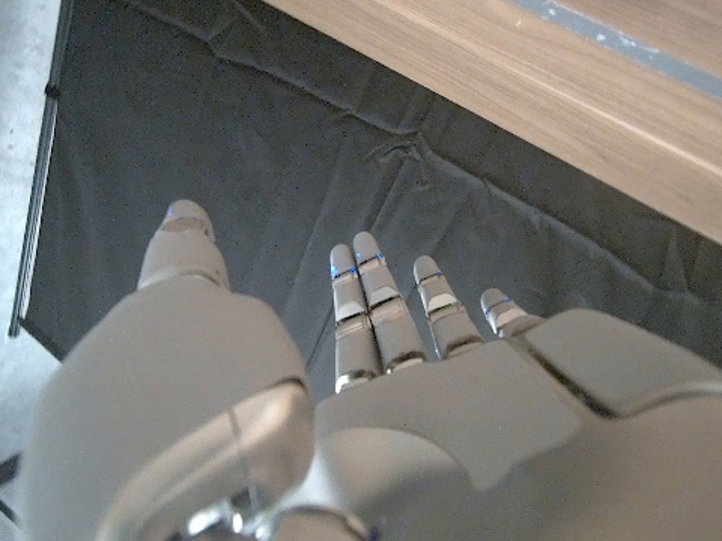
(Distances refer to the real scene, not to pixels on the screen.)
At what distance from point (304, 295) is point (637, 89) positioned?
19.91 inches

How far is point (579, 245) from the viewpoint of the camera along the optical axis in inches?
18.63

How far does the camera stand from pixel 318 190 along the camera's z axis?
0.593 metres

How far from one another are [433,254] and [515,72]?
25.0cm

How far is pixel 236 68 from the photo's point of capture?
0.632 m

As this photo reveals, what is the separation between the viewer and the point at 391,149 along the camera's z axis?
0.547 m

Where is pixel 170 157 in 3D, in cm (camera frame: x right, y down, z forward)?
(-39.2, -21.5, 69.9)

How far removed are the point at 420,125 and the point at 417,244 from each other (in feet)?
0.560

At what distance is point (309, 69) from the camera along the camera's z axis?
0.585 metres

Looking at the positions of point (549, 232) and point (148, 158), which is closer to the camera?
point (549, 232)

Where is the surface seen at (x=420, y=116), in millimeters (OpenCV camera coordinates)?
(94, -221, 530)

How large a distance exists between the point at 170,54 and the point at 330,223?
465mm

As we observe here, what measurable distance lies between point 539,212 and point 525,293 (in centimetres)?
11.1

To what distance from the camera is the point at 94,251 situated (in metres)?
0.808

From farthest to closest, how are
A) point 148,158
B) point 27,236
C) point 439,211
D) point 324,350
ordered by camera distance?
point 27,236 → point 148,158 → point 324,350 → point 439,211

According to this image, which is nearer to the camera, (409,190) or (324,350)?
(409,190)

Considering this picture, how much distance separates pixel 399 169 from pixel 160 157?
20.24 inches

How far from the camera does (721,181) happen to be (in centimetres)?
29.6

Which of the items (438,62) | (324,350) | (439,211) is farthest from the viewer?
(324,350)

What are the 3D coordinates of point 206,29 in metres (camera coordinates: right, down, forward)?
(-0.292, -0.421, 0.650)

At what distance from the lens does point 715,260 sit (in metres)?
0.429

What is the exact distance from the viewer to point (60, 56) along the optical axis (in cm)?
78.2

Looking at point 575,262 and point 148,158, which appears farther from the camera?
point 148,158
